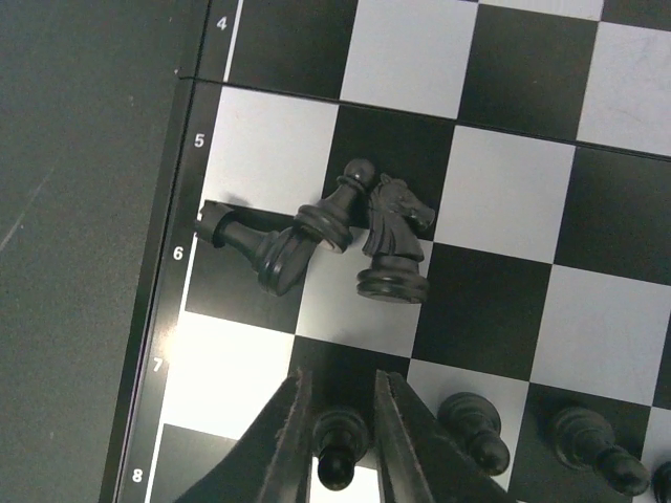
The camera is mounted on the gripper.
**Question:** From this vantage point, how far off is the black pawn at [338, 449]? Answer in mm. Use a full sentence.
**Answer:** Along the camera's viewing axis, the black pawn at [338, 449] is 97 mm out.

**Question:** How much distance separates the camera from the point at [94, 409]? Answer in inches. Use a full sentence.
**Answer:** From where the picture was taken, the point at [94, 409] is about 5.1 in away.

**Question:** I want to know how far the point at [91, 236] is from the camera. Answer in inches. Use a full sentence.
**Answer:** The estimated depth of the point at [91, 236] from the camera is 5.1 in.

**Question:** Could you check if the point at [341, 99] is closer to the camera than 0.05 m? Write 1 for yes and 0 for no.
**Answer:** 0

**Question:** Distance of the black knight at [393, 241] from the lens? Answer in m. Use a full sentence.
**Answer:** The distance from the camera to the black knight at [393, 241] is 0.098 m.

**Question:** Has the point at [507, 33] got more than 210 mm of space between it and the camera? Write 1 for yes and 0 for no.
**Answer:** 0

